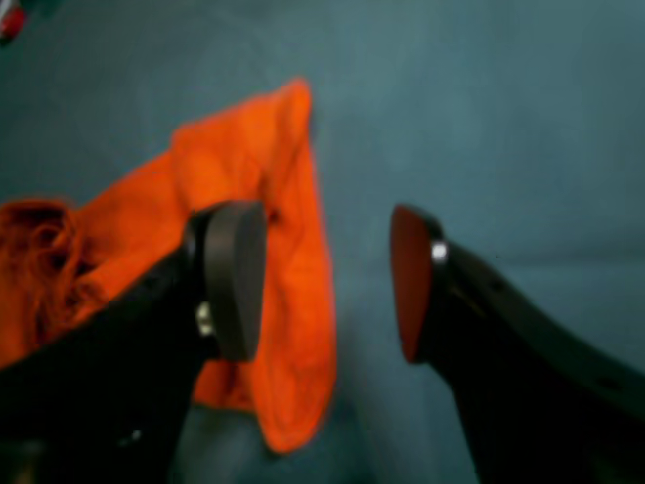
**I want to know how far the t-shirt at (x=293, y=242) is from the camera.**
Approx. 0.205 metres

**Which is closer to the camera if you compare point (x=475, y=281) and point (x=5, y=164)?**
Point (x=475, y=281)

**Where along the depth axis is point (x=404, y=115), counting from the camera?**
Approx. 0.202 metres

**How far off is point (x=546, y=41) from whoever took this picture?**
Approx. 0.179 metres

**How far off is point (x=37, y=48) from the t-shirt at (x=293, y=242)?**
Approx. 0.459 metres

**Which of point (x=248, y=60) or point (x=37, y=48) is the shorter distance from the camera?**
Point (x=248, y=60)

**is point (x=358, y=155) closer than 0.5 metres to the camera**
Yes

